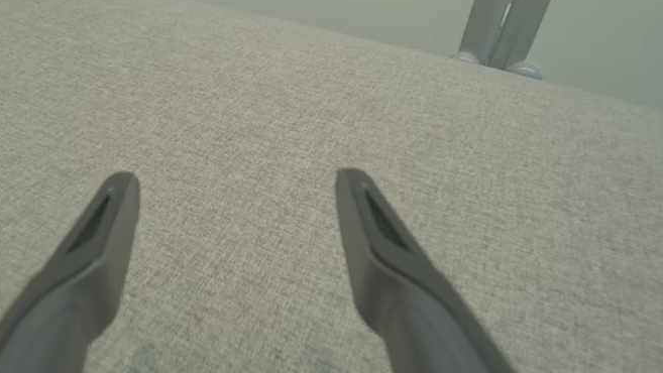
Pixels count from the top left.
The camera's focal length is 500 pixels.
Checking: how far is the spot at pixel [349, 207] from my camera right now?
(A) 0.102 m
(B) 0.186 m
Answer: A
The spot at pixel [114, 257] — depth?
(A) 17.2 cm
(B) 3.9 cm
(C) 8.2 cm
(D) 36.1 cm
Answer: C
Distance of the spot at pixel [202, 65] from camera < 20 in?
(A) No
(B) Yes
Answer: B
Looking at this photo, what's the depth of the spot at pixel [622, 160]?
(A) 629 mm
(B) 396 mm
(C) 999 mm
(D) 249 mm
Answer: D
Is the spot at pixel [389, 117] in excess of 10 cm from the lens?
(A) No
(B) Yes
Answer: B
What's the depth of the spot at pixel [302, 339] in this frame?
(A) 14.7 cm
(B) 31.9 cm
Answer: A
